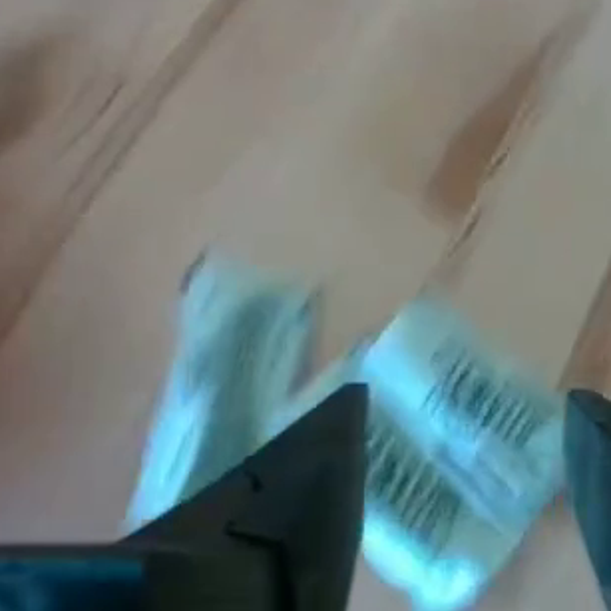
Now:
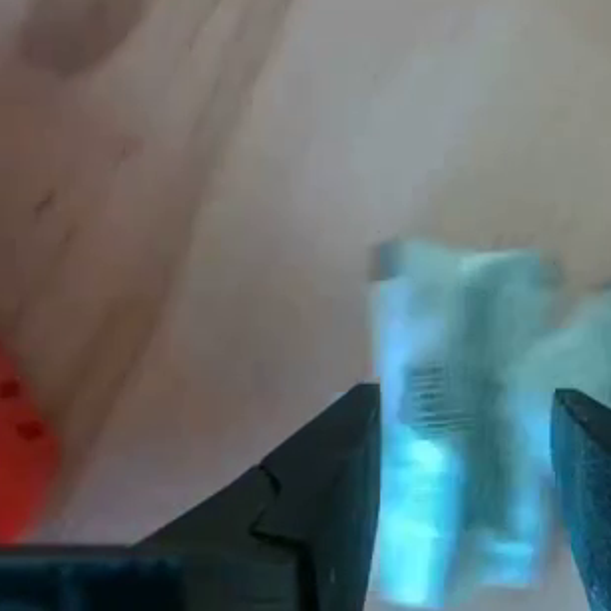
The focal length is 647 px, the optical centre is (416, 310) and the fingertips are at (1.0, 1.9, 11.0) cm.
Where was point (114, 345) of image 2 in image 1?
out of view
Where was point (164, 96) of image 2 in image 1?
[36, 186]
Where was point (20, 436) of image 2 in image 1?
out of view
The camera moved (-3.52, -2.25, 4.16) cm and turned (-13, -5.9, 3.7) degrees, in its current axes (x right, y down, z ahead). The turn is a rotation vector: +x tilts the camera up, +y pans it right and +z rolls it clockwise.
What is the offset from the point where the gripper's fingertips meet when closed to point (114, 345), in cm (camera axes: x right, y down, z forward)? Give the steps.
In image 1: out of view, so can't triangulate
Estimated depth ≈ 10.9 cm
Right of the camera = (x − centre x) × depth ÷ focal length = (114 − 416) × 10.9 ÷ 647 = -5.1 cm
Down from the camera = (y − centre y) × depth ÷ focal length = (345 − 310) × 10.9 ÷ 647 = 0.6 cm
Offset = (right, down, depth) − fingertips = (-5.1, 0.6, 10.9) − (1.0, 1.9, 11.0) = (-6.1, -1.3, -0.1) cm
Would the fingertips close on that exact spot? no
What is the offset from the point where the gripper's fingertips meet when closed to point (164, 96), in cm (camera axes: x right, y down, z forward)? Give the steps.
In image 1: (36, 186)
Lens distortion: small
Corrected for the turn = (36, 186) rotated by (13, 5.9, -3.7) degrees = (88, 60)
Parallax in x = 88 − 164 = -76 px
Pixels from centre = 88 − 416 = -328 px
Depth = (focal length × move right − pixels from centre × move ahead) ÷ parallax = (647 × (-3.52) − (-328) × 4.16) ÷ (-76) = (-2277.44 − (-1364.48)) ÷ (-76) = -912.96 ÷ (-76) = 12.0 cm
Right of the camera = (x − centre x) × depth ÷ focal length = (164 − 416) × 12.0 ÷ 647 = -4.7 cm
Down from the camera = (y − centre y) × depth ÷ focal length = (96 − 310) × 12.0 ÷ 647 = -4.0 cm
Offset = (right, down, depth) − fingertips = (-4.7, -4.0, 12.0) − (1.0, 1.9, 11.0) = (-5.7, -5.9, 1.0) cm
Would the fingertips close on that exact spot? no
